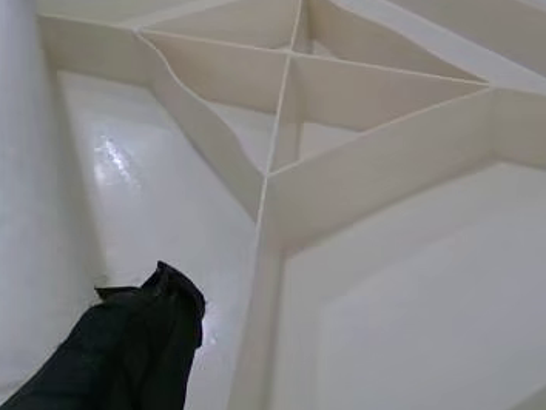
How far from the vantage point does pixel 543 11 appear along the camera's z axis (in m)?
0.280

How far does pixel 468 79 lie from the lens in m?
0.258

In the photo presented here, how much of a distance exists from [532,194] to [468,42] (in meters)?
0.137

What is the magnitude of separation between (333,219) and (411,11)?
201mm

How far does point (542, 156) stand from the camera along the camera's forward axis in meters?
0.229

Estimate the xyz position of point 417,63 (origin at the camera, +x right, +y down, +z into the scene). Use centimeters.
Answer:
(6.8, -6.6, 29.1)

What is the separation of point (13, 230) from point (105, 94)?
16.4 centimetres

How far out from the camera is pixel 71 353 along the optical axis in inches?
2.99

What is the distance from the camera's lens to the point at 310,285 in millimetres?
201

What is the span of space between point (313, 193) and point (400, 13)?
0.202 m

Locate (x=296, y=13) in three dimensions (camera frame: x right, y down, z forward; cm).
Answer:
(1.4, -10.5, 34.8)

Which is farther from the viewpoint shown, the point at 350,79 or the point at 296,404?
the point at 350,79

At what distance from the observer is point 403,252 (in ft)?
0.678

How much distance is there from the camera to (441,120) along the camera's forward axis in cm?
22.6

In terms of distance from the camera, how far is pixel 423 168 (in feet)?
0.750

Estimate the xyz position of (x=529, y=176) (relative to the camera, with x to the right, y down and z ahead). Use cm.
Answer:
(9.6, -1.1, 22.6)

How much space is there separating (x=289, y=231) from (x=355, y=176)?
0.031 meters

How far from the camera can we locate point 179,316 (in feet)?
0.317
